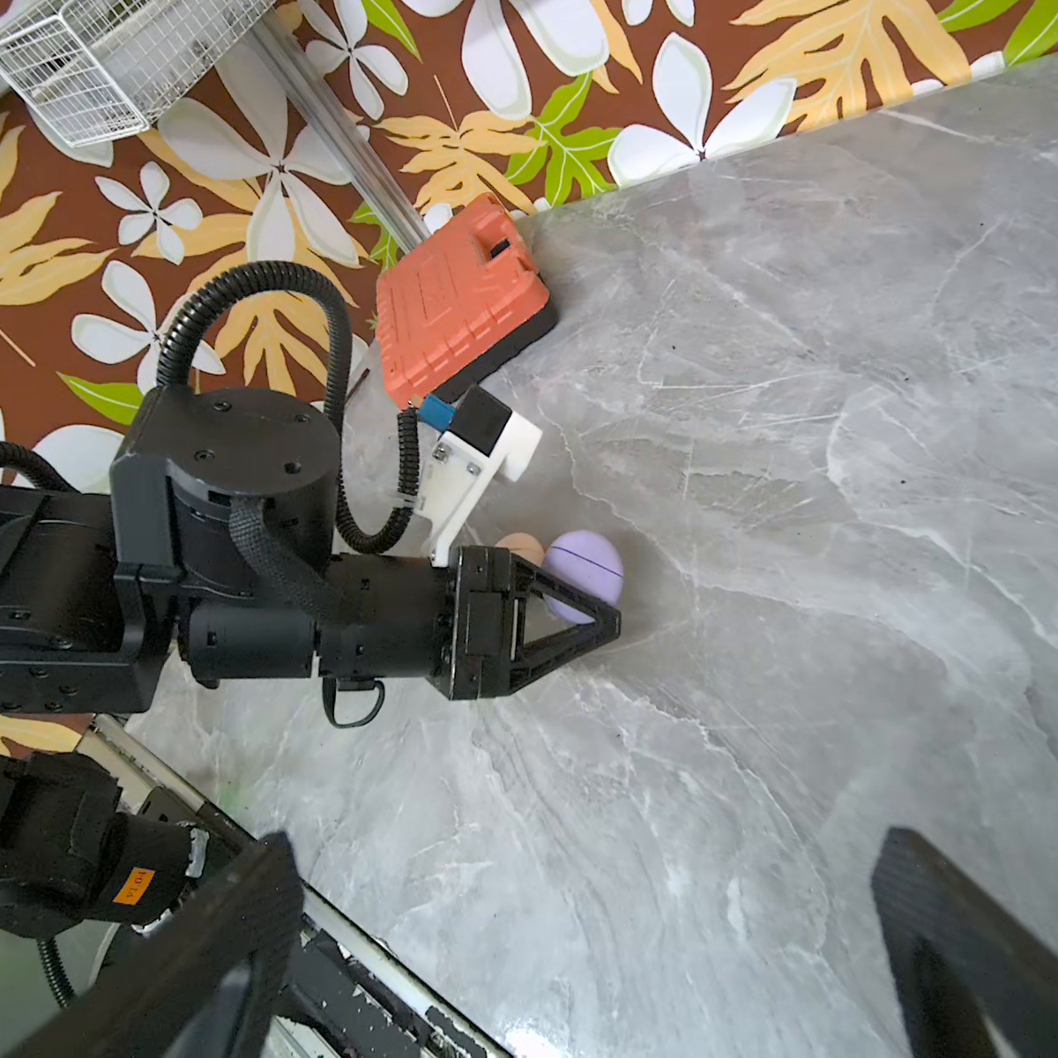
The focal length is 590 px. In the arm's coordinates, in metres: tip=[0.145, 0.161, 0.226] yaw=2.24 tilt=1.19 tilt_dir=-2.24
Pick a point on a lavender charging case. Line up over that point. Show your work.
Lavender charging case: at (585, 568)
Spot straight below the gripper: (840, 967)
Error right in the picture ≈ -0.080 m
Error up in the picture ≈ 0.169 m
Picture right, in the arm's axes = (cos(yaw), sin(yaw)) = (cos(2.24), sin(2.24)) = (-0.620, 0.784)
Picture up, in the arm's axes = (-sin(yaw), cos(yaw)) = (-0.784, -0.620)
Move = error right * picture right + error up * picture up = -0.080 * (-0.620, 0.784) + 0.169 * (-0.784, -0.620) = (-0.083, -0.168) m
Goal = tip + move = (0.145, 0.161) + (-0.083, -0.168) = (0.062, -0.007) m
Distance to move = sqrt((-0.083)^2 + (-0.168)^2) = 0.187 m
Lined up before moving (within 0.02 m)? 0.187 >= 0.02, so no
